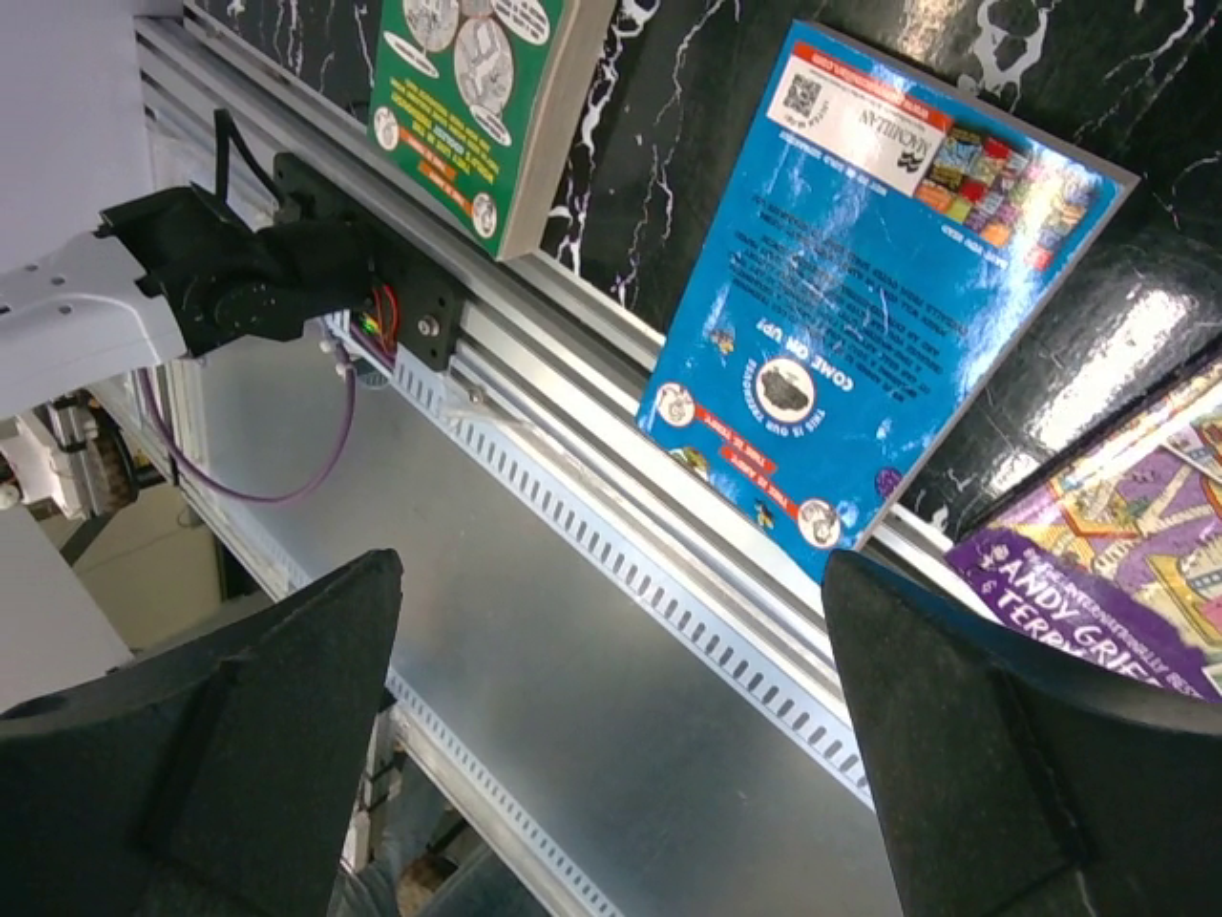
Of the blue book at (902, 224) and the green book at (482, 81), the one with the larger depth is the green book.
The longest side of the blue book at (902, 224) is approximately 7.8 inches.
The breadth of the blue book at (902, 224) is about 5.1 inches.
